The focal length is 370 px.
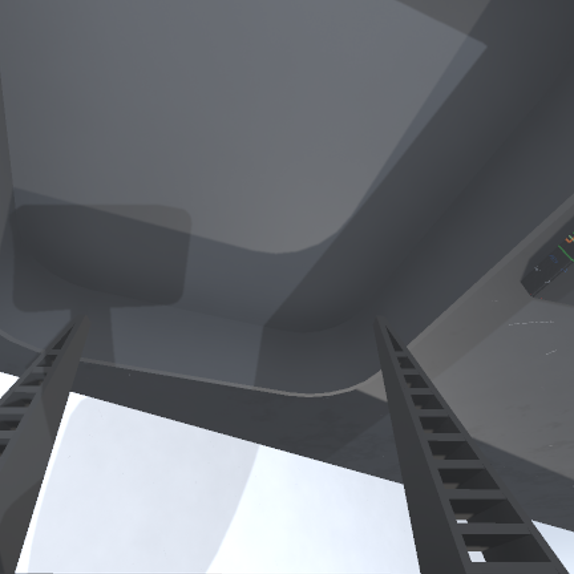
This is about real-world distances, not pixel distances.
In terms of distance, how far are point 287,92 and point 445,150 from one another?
0.239 ft

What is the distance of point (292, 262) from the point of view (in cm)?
20.1

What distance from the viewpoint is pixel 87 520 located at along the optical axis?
1.532ft

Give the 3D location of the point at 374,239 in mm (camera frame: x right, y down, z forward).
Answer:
(44, -25, 193)

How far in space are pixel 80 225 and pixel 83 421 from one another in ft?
1.504

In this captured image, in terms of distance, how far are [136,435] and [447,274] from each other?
548 mm

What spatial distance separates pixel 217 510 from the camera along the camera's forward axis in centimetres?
58.6

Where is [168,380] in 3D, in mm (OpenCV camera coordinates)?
(-95, 73, 290)

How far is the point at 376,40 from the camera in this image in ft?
0.415

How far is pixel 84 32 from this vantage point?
117mm

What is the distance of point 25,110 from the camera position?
13.3 cm

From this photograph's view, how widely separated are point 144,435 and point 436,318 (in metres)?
0.539

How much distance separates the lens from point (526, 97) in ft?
0.479

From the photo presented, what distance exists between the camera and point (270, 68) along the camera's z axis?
0.130 m
